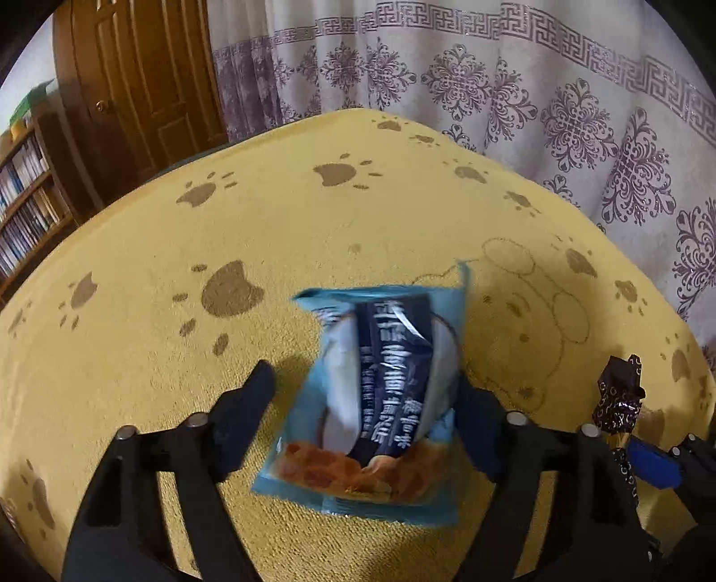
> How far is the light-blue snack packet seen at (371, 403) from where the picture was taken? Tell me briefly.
About 8.4cm.
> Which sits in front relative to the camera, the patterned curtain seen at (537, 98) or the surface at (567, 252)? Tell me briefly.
Pretty sure it's the surface at (567, 252).
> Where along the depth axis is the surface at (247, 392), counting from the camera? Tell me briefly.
Close to 8.7cm.
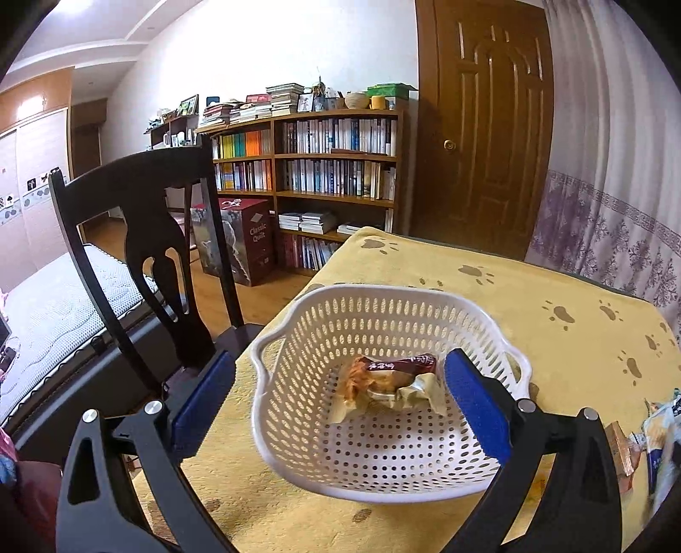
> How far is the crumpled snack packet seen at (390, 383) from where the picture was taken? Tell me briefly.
About 16.5cm.
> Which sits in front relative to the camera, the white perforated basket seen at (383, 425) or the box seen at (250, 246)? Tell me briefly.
Pretty sure it's the white perforated basket.
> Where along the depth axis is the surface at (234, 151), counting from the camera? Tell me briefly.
Close to 173.8cm.
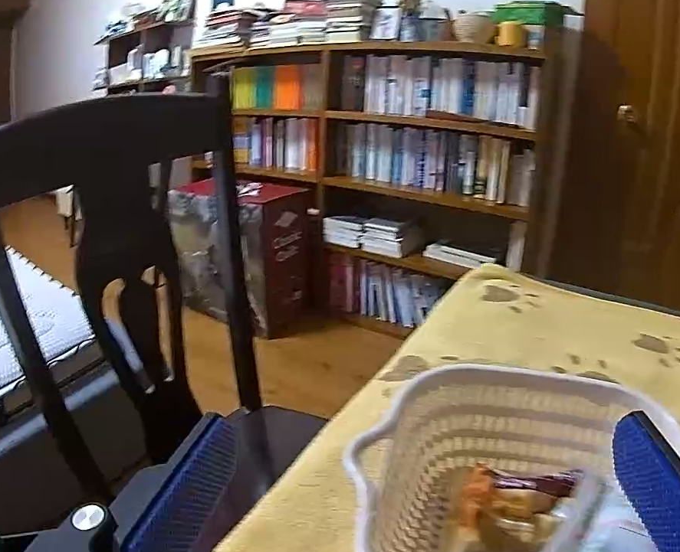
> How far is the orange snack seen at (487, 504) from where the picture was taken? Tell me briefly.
About 20.0cm.
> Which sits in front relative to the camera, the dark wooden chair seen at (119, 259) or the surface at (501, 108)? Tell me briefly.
Pretty sure it's the dark wooden chair seen at (119, 259).
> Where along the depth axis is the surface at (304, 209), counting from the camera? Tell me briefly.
Close to 183.4cm.
